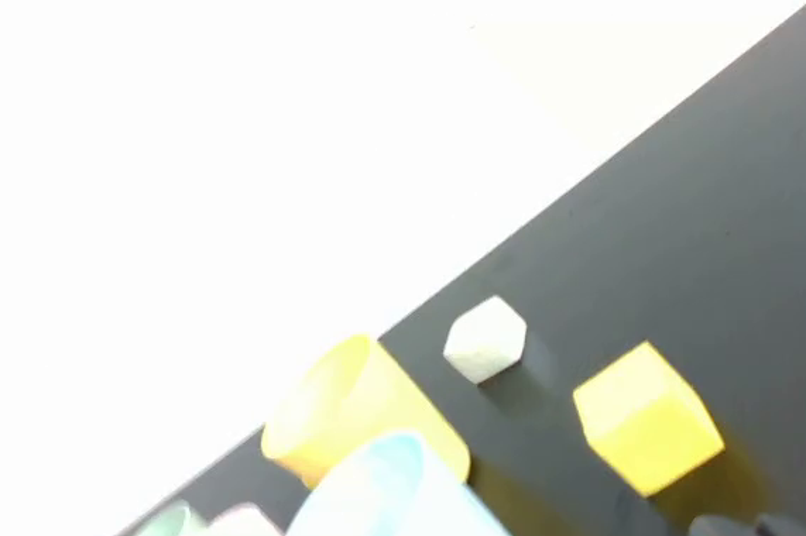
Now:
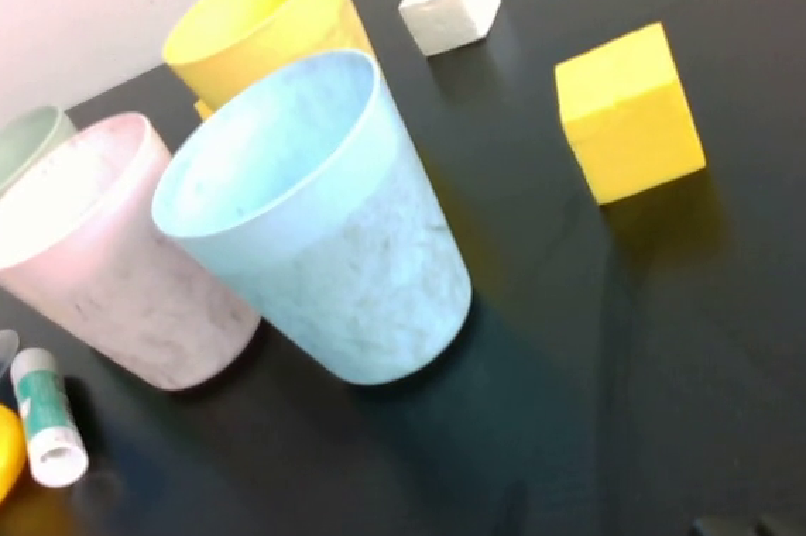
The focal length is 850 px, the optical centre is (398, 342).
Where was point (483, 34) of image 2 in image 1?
[518, 358]
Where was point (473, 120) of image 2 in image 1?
[525, 435]
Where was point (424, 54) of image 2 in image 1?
[473, 382]
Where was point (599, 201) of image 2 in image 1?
[644, 494]
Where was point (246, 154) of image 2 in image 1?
[340, 523]
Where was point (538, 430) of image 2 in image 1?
out of view
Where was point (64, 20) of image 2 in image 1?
[179, 409]
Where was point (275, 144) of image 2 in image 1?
[362, 509]
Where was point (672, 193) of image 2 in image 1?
[703, 477]
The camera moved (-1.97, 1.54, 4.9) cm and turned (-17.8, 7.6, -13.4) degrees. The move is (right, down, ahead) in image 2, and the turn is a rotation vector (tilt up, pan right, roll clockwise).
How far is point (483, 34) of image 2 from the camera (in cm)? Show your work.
In image 1: (518, 358)
Lens distortion: small
Without the rotation = (518, 358) rotated by (17.8, -7.6, 13.4) degrees = (432, 105)
Shift in y = 105 - 34 = 71 px
Pixels from centre = 105 - 342 = -237 px
Depth = (focal length * move down - pixels from centre * move ahead) / shift = (850 * 1.54 - (-237) * 4.9) / 71 = (1309 - (-1161.3)) / 71 = 2470.3 / 71 = 34.8 cm
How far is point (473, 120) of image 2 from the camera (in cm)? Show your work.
In image 1: (525, 435)
Lens distortion: small
Without the rotation = (525, 435) rotated by (17.8, -7.6, 13.4) degrees = (418, 185)
Shift in y = 185 - 120 = 65 px
Pixels from centre = 185 - 342 = -157 px
Depth = (focal length * move down - pixels from centre * move ahead) / shift = (850 * 1.54 - (-157) * 4.9) / 65 = (1309 - (-769.3)) / 65 = 2078.3 / 65 = 32.0 cm
